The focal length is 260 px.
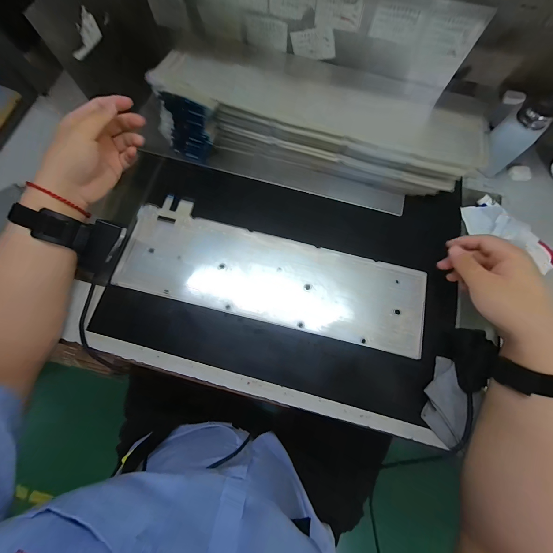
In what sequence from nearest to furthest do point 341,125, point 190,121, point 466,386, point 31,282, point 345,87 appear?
point 31,282 → point 466,386 → point 190,121 → point 345,87 → point 341,125

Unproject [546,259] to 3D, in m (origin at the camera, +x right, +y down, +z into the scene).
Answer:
(0.382, -0.024, 0.362)

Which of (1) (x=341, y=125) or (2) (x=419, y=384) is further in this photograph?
(1) (x=341, y=125)

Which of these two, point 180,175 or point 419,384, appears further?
point 180,175

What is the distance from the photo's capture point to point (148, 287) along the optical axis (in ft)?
1.164

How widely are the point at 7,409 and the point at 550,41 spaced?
3.030 feet

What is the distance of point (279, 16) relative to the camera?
1.139ft

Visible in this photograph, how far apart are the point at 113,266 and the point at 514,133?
0.604 meters

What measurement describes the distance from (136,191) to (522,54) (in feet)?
2.367

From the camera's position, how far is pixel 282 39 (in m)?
0.368

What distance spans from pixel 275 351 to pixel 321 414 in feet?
0.312

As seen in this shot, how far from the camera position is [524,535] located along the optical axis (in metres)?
0.246

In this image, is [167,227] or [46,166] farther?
[167,227]

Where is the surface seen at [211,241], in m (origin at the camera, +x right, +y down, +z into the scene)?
(-0.095, -0.052, 0.378)

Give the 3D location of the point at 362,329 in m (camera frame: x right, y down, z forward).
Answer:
(0.116, 0.071, 0.345)

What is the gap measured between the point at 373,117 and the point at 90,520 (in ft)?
1.986

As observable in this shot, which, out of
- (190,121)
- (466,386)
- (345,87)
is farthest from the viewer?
(345,87)

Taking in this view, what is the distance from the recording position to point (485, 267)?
298 millimetres

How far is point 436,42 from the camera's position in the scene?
0.324m

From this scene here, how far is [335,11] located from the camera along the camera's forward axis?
12.80 inches

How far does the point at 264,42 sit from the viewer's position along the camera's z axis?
37.9 centimetres

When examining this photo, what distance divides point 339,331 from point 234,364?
14.5cm

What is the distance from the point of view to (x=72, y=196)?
12.38 inches
